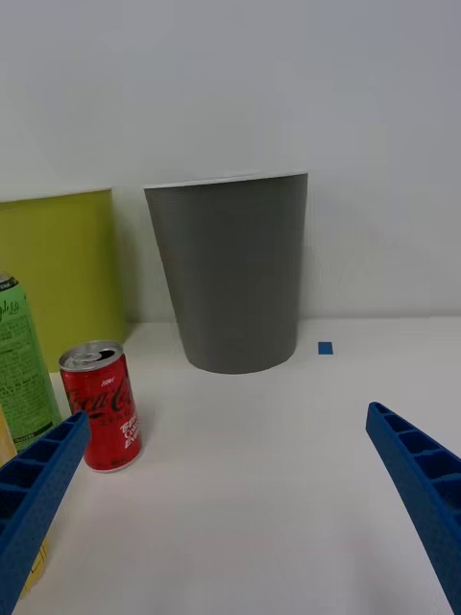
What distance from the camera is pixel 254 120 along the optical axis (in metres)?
0.521

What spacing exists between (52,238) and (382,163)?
445 mm

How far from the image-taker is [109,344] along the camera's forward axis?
330 millimetres

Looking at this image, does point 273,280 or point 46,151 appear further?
point 46,151

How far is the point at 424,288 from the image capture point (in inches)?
22.62

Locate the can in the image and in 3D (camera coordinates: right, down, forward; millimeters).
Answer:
(101, 406), at (-103, 79, 303)

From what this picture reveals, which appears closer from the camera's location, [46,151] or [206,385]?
[206,385]

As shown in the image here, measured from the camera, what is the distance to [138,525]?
0.275 m

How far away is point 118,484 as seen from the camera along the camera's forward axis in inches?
12.35

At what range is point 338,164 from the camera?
1.733 feet

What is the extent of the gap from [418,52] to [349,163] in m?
0.148

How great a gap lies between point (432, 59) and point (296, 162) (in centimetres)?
20.2

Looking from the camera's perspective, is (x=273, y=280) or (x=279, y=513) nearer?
(x=279, y=513)

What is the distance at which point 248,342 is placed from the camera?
0.453 m

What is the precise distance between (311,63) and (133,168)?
0.941 ft

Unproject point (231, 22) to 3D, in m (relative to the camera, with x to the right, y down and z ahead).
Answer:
(0.004, -0.369, 0.481)

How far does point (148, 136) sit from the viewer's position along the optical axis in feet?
1.798

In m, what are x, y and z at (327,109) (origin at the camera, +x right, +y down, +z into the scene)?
(0.133, -0.269, 0.504)
